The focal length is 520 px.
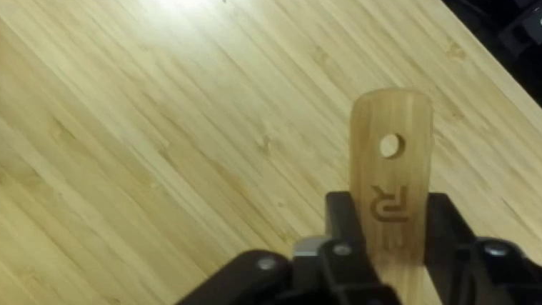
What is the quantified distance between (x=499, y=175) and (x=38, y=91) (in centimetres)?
21.9

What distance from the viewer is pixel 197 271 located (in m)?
0.246

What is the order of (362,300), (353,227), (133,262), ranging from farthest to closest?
(133,262) → (353,227) → (362,300)

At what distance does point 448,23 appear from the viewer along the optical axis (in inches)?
9.67

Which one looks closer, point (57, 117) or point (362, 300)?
point (362, 300)

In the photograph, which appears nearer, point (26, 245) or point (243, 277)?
point (243, 277)

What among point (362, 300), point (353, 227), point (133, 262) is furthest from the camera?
point (133, 262)

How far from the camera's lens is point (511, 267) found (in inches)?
4.61

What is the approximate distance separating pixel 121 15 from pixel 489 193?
0.193 metres

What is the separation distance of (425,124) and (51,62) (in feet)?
0.582

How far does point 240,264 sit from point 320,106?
5.50 inches

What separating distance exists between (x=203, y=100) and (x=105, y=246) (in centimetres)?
8.2

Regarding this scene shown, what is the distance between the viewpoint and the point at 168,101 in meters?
0.247

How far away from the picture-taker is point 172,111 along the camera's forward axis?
24.7cm

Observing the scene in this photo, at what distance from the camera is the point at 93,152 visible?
9.71 inches

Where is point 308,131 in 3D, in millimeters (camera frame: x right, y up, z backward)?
(18, 10, -246)

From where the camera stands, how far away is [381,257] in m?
0.157

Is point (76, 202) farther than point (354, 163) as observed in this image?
Yes

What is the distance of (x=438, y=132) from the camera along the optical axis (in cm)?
24.6

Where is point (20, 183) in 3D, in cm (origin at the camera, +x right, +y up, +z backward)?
(-11.5, -1.5, -24.7)

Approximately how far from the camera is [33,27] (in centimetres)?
24.7

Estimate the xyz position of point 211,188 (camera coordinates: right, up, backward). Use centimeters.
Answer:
(-2.8, -1.7, -24.6)

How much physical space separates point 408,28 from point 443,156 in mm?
63
